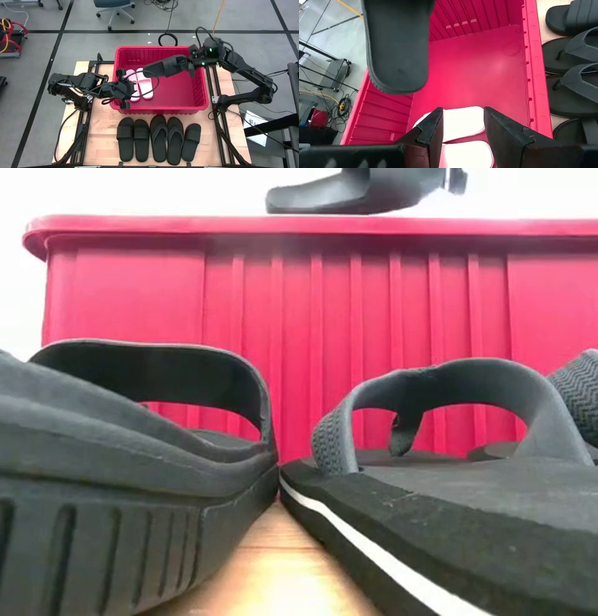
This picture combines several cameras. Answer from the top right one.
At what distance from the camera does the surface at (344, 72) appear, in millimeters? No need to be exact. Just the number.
2525
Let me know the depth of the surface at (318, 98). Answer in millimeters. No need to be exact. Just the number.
2345
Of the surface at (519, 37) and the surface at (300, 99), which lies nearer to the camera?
surface at (519, 37)
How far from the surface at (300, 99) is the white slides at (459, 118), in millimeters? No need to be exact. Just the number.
2806
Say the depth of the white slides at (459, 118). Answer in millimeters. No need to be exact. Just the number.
435
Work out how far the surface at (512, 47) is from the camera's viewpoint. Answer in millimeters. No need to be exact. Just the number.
477
